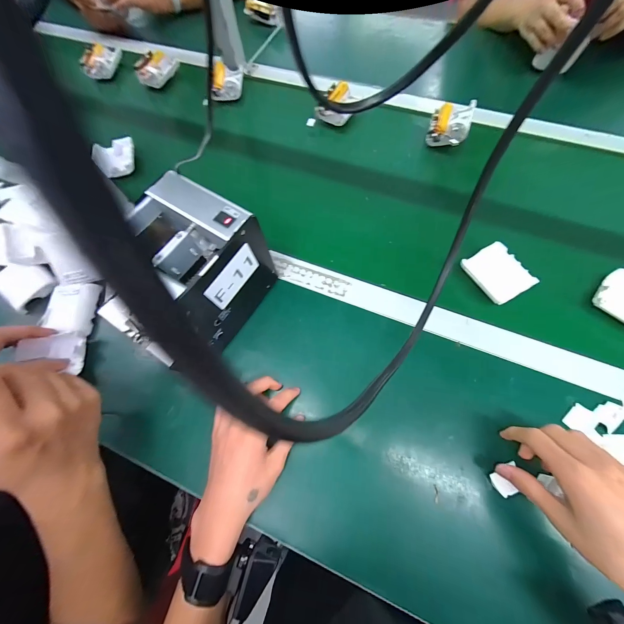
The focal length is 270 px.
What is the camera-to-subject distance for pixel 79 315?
0.395m

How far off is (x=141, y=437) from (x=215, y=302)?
0.762ft

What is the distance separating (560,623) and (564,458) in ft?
0.623

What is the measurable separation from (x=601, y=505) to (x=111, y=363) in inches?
21.87

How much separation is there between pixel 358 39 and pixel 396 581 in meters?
1.050

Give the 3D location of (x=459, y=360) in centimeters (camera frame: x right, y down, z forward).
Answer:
(19.9, 6.5, 36.6)

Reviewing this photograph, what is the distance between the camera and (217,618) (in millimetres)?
274

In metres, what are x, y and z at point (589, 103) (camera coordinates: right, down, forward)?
(0.650, -0.488, 0.637)

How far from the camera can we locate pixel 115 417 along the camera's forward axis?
371 millimetres

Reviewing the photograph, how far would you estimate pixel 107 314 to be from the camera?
0.316 metres

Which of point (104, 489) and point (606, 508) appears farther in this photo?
point (104, 489)

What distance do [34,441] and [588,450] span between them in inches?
18.76

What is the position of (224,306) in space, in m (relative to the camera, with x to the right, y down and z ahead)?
(-0.105, -0.007, 0.324)

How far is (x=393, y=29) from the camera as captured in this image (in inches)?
25.76

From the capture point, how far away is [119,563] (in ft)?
0.907

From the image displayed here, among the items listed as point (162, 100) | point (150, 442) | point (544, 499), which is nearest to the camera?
point (544, 499)

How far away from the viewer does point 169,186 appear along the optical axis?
29.8 cm

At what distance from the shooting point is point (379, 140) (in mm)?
519

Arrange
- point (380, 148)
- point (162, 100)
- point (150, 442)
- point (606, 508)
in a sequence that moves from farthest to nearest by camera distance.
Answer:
point (162, 100)
point (380, 148)
point (150, 442)
point (606, 508)

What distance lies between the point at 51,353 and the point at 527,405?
2.049 ft

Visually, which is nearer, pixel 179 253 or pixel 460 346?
pixel 179 253

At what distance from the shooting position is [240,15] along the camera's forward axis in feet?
2.168

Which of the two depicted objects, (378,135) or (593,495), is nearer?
(593,495)
